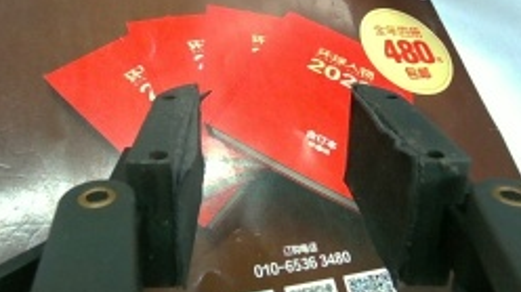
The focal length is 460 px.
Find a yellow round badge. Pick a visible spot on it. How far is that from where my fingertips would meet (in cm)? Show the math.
Where the fingertips would meet: pixel (278, 118), depth ≈ 11.4 cm
Yellow round badge: pixel (408, 53), depth ≈ 19.1 cm
Forward = object depth − fingertip depth = 19.1 − 11.4 = 7.7 cm
Right of the fingertips ≈ 6.2 cm
Down from the fingertips ≈ -2.2 cm
Distance = √(forward² + right² + down²) = √(7.7² + 6.2² + (-2.2)²) = 10.1 cm
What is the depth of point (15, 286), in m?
0.06
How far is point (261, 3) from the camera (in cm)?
17.4
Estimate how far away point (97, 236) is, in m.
0.06
